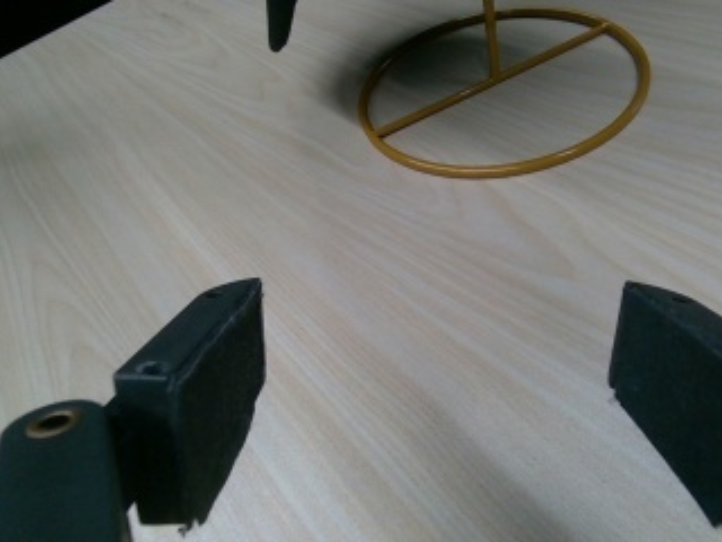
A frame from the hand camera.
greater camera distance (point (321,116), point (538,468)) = point (321,116)
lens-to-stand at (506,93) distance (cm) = 26.7
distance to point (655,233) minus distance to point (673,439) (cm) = 11.2
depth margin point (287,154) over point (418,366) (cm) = 10.5
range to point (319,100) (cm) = 31.3
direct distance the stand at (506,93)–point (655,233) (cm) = 12.1
